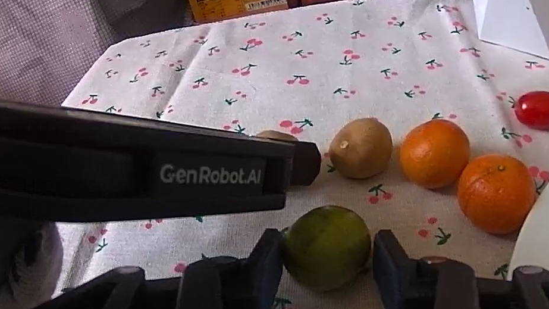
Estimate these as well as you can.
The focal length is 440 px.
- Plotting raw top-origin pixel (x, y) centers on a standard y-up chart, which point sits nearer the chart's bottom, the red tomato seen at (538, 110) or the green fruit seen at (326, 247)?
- The red tomato.
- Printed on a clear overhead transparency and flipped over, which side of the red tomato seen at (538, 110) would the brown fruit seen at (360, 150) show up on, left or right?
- Right.
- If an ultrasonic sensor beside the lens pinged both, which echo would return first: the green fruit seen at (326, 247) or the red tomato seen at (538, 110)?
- The green fruit.
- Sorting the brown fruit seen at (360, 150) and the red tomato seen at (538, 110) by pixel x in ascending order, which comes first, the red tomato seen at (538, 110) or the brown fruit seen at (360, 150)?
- The brown fruit.
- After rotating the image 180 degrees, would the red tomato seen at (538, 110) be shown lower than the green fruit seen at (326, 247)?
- Yes.
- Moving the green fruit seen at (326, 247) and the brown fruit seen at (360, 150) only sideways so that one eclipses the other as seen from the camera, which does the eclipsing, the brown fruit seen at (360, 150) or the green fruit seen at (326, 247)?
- The green fruit.
